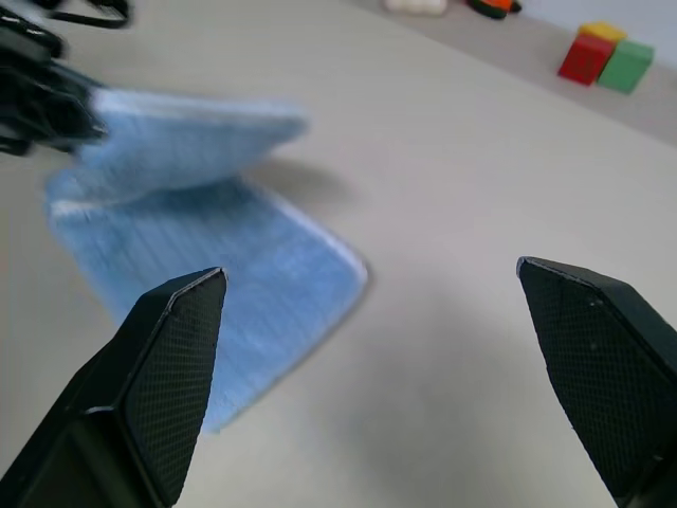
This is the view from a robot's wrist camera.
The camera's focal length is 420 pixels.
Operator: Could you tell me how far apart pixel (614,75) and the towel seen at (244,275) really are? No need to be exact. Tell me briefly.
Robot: 469 millimetres
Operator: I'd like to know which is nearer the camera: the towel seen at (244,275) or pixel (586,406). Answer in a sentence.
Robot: It's pixel (586,406).
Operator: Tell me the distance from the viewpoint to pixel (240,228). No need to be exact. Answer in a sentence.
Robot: It's 273 millimetres away.
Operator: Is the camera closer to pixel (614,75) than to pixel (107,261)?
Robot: no
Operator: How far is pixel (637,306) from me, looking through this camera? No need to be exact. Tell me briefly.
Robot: Somewhere near 70 millimetres.
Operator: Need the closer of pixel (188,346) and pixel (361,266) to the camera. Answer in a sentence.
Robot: Pixel (188,346) sits closer.
